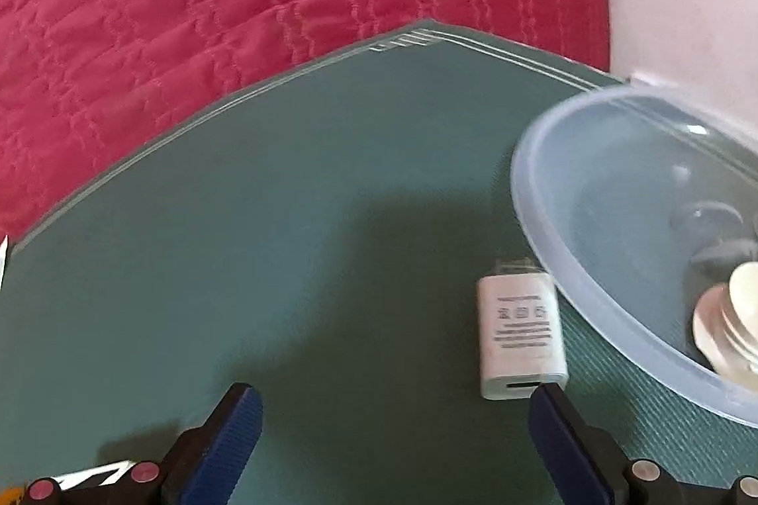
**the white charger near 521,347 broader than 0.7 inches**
yes

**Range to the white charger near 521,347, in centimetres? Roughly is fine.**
Depth: 13 centimetres.

